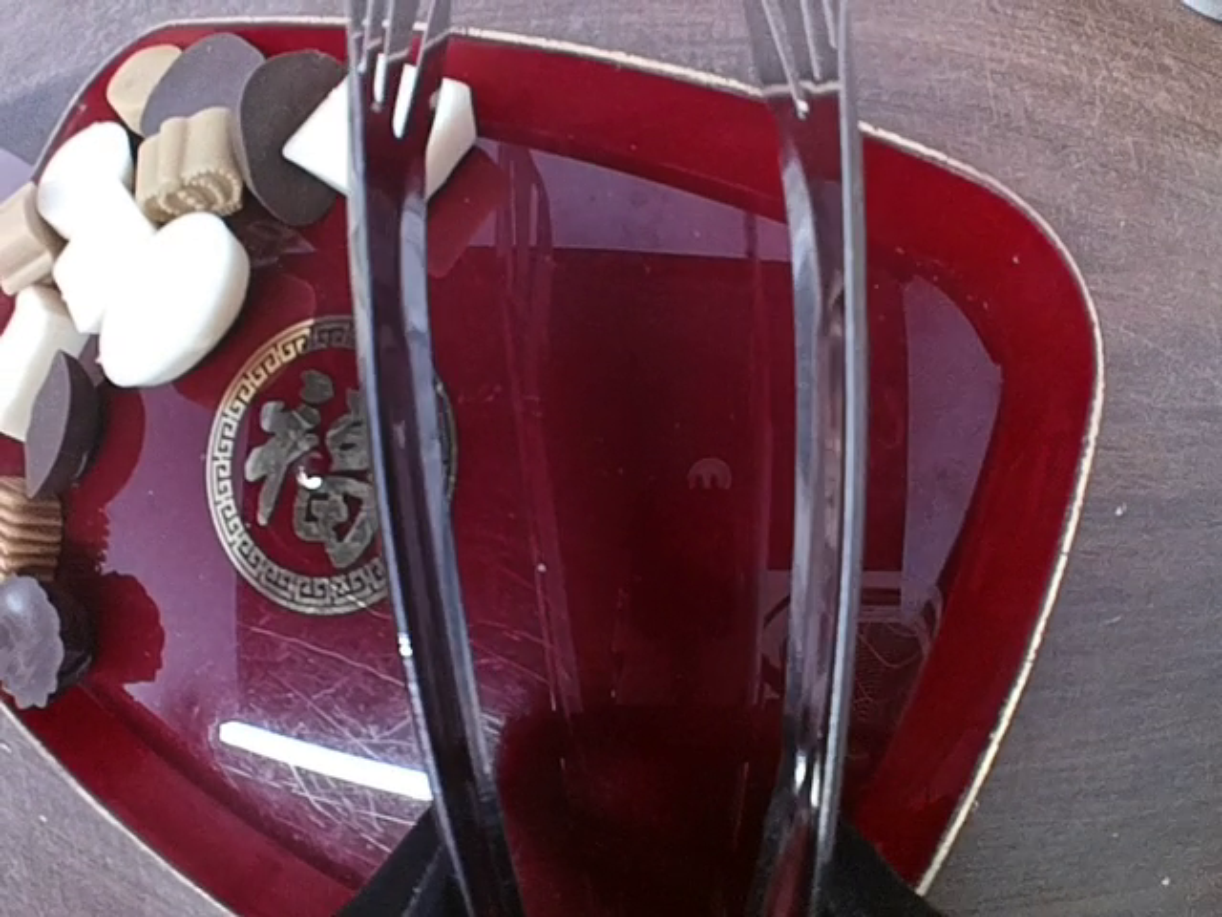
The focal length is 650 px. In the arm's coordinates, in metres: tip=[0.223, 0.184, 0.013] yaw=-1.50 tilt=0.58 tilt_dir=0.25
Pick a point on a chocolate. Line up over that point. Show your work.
Chocolate: pixel (281, 94)
Spot straight below the gripper: (633, 791)
Gap right in the image ≈ -0.060 m
Gap up in the image ≈ 0.122 m
Image right, in the arm's axes = (cos(yaw), sin(yaw)) = (cos(-1.50), sin(-1.50)) = (0.071, -0.997)
Image up, in the arm's axes = (-sin(yaw), cos(yaw)) = (0.997, 0.071)
Move = gap right × image right + gap up × image up = -0.060 × (0.071, -0.997) + 0.122 × (0.997, 0.071) = (0.117, 0.068) m
Goal = tip + move = (0.223, 0.184) + (0.117, 0.068) = (0.340, 0.252) m
Length of the move = √(0.117² + 0.068²) = 0.135 m
Lined up before moving (within 0.02 m)? 0.135 ≥ 0.02, so no
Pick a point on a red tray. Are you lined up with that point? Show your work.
Red tray: pixel (613, 314)
Spot straight below the gripper: (633, 791)
Gap right in the image ≈ -0.001 m
Gap up in the image ≈ 0.079 m
Image right, in the arm's axes = (cos(yaw), sin(yaw)) = (cos(-1.50), sin(-1.50)) = (0.071, -0.997)
Image up, in the arm's axes = (-sin(yaw), cos(yaw)) = (0.997, 0.071)
Move = gap right × image right + gap up × image up = -0.001 × (0.071, -0.997) + 0.079 × (0.997, 0.071) = (0.079, 0.007) m
Goal = tip + move = (0.223, 0.184) + (0.079, 0.007) = (0.302, 0.191) m
Length of the move = √(0.079² + 0.007²) = 0.079 m
Lined up (within 0.02 m)? 0.079 ≥ 0.02, so no
